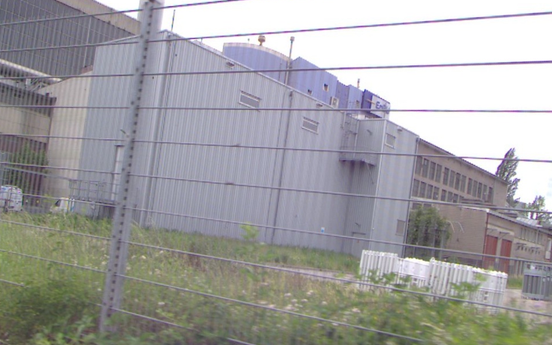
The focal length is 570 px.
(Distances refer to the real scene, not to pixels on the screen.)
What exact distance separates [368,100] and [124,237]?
5.57 feet

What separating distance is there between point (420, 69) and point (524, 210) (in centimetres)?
76

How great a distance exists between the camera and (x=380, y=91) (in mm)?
2748

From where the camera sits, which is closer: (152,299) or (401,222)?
(152,299)

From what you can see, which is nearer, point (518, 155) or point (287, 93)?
point (518, 155)

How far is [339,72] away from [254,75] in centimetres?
49

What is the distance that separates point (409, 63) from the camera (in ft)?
8.26

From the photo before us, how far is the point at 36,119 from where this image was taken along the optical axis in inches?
157

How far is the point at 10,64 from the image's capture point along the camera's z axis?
4.25 metres

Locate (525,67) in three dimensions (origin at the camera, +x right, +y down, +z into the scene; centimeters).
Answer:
(102, -41, 240)

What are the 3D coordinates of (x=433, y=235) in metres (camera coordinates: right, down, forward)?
(20.91, 8.12, 75.64)

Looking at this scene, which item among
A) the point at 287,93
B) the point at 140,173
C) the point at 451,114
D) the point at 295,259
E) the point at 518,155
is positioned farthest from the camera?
the point at 295,259

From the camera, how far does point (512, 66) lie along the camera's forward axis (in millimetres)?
2420

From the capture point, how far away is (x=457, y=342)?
4.09 meters

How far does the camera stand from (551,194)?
2.32 m

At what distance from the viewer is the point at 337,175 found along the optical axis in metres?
49.7

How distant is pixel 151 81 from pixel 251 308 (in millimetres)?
1750

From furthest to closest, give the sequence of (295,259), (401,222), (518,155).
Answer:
(401,222)
(295,259)
(518,155)

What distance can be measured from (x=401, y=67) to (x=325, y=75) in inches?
15.6

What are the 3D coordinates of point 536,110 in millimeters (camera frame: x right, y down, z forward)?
(1044, -236, 2344)

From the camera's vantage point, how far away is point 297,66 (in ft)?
9.63

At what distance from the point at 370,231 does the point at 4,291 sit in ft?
151

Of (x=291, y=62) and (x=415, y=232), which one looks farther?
(x=415, y=232)
